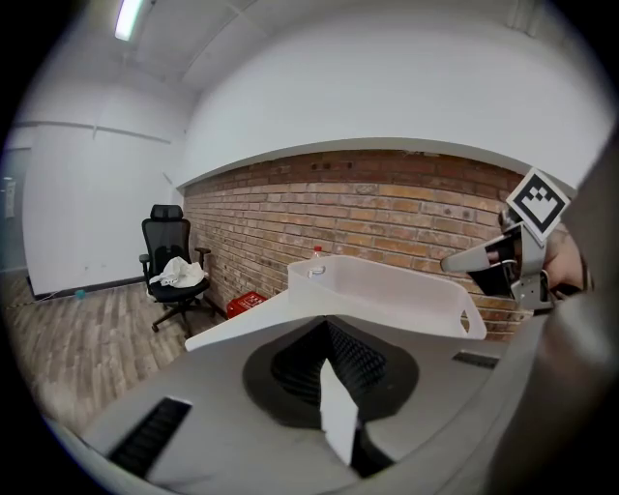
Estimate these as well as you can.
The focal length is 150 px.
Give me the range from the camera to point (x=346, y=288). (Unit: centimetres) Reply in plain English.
Measured from the camera, point (x=346, y=288) is 47.2 cm away.

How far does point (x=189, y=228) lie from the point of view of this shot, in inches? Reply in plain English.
In camera coordinates, point (x=189, y=228) has a depth of 49.4 in.

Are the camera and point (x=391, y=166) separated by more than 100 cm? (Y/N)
N

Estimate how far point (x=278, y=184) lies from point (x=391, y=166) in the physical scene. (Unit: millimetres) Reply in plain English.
The 3D distance between point (x=391, y=166) and point (x=278, y=184) comes to 618 mm.

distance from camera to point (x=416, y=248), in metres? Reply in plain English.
Looking through the camera, point (x=416, y=248) is about 0.533 m away.

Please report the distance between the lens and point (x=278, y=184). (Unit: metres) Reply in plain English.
Point (x=278, y=184) lies at roughly 0.819 m from the camera.

